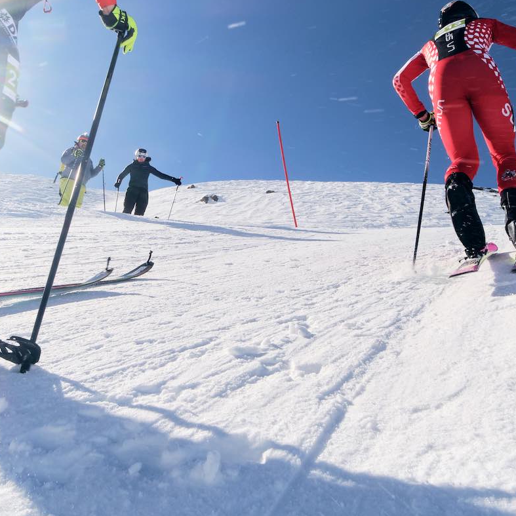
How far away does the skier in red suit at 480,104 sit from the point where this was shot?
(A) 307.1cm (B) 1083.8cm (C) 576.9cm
A
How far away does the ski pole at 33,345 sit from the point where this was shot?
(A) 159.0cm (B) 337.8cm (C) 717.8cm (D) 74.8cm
A
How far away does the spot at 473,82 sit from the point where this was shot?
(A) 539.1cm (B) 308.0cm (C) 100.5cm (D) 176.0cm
B
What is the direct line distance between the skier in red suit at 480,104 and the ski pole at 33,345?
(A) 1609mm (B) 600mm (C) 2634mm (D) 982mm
C
